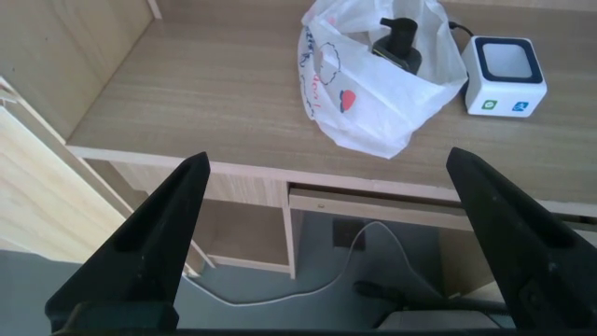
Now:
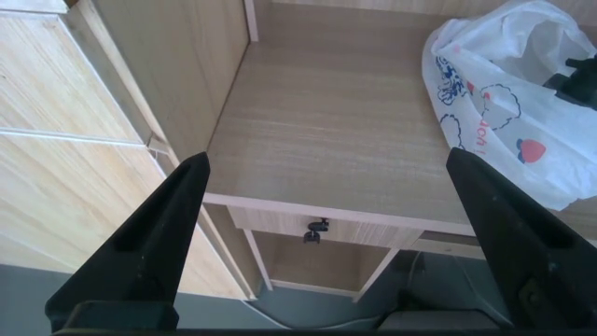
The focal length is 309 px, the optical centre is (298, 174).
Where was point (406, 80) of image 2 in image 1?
[289, 51]
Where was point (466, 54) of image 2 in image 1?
[317, 20]
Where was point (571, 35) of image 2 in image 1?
[429, 6]
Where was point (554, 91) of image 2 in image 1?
[365, 46]
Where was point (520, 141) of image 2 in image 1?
[342, 92]
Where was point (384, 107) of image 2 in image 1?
[261, 74]
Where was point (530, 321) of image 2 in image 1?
on the gripper
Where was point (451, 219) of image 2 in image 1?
[291, 167]
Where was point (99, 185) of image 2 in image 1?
out of view
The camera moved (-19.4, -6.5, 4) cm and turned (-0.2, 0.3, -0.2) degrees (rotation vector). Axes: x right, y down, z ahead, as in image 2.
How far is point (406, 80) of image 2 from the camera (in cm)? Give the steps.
Match in image 1: (289, 51)
Lens distortion: small
With the camera's turn undone = (289, 51) rotated by (0.2, -0.3, 0.2) degrees = (288, 50)
Shift in x = 288 - 406 = -118 px
Pixels from centre = 288 - 298 = -10 px
Depth = (focal length × move right - pixels from centre × move ahead) / shift = (309 × (-19.4) - (-10) × 4) / (-118) = (-5994.6 - (-40)) / (-118) = -5954.6 / (-118) = 50.5 cm
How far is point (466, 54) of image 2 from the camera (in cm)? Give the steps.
Match in image 1: (317, 20)
Lens distortion: small
With the camera's turn undone = (317, 20) rotated by (0.2, -0.3, 0.2) degrees = (316, 19)
Shift in x = 316 - 466 = -150 px
Pixels from centre = 316 - 298 = 18 px
Depth = (focal length × move right - pixels from centre × move ahead) / shift = (309 × (-19.4) - 18 × 4) / (-150) = (-5994.6 - 72) / (-150) = -6066.6 / (-150) = 40.4 cm
